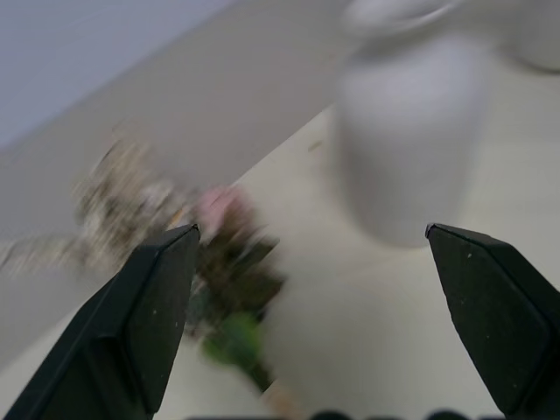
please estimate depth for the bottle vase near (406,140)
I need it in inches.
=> Approx. 6.7 inches.
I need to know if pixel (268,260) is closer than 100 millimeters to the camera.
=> No.
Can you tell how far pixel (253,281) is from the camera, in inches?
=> Approx. 8.8 inches.
